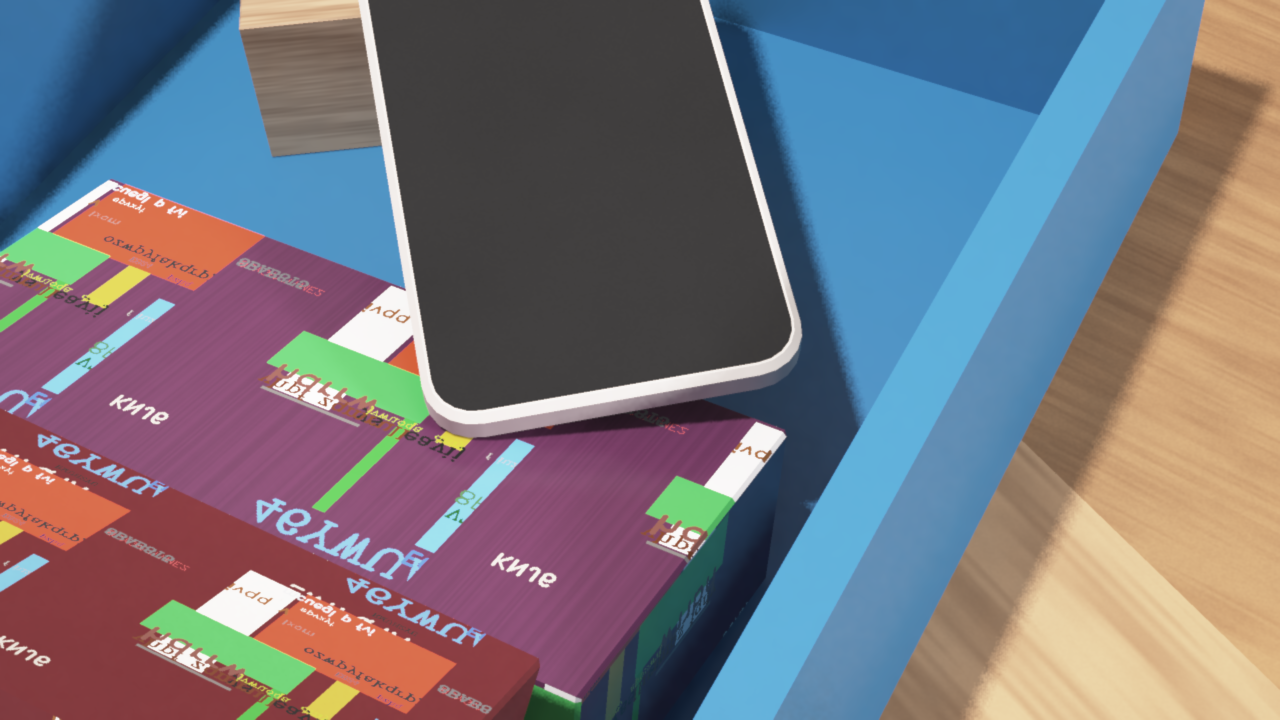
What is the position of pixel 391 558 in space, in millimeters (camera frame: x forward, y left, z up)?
(365, 44, -35)

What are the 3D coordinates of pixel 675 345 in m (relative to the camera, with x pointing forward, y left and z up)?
(0.396, -0.007, 0.003)

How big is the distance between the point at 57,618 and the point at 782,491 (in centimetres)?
18.4

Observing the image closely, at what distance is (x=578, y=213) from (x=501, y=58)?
45mm

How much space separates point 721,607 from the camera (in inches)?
15.83

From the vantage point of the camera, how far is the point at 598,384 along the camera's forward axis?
0.391m

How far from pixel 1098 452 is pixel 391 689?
0.199 m

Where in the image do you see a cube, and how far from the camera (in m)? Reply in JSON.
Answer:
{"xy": [310, 74], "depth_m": 0.497}

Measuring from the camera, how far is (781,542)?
17.02 inches

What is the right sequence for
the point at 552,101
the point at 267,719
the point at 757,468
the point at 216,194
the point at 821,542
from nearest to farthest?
1. the point at 267,719
2. the point at 821,542
3. the point at 757,468
4. the point at 552,101
5. the point at 216,194

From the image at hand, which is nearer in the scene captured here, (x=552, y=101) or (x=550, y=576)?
(x=550, y=576)

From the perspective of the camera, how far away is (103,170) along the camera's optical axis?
1.694 ft

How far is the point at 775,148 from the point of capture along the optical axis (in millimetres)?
509

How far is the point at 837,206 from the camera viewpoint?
19.50 inches

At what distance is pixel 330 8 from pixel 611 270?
125 millimetres

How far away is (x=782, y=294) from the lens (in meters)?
0.402

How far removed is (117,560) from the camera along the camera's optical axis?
31.6 centimetres

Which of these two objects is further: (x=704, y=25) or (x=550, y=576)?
(x=704, y=25)
